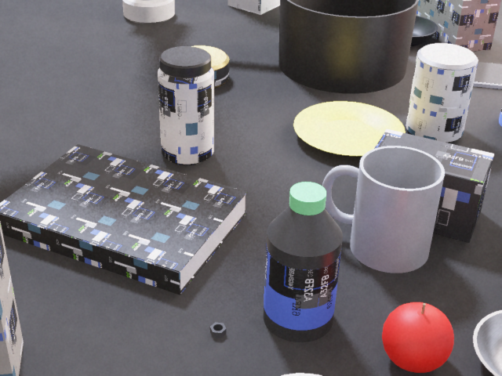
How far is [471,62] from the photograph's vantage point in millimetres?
933

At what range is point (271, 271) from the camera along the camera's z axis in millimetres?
662

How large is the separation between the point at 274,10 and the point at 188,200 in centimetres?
64.7

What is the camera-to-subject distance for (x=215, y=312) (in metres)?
0.716

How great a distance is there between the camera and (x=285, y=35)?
3.649 ft

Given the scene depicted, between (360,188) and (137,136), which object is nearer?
(360,188)

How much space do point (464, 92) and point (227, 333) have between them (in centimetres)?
45.5

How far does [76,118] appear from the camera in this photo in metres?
1.018

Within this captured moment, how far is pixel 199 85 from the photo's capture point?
2.847 feet

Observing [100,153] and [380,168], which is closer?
[380,168]

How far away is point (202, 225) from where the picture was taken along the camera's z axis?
2.557 feet

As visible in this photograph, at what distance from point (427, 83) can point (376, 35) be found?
14.2 centimetres

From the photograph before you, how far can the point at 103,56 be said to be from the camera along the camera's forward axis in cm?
118.3

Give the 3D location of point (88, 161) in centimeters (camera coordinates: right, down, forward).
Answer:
(-18.5, -3.0, 87.6)

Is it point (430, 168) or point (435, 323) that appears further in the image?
point (430, 168)

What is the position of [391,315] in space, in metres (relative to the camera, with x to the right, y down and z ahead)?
(0.119, 0.108, 0.655)

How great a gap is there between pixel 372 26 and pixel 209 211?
40.2cm
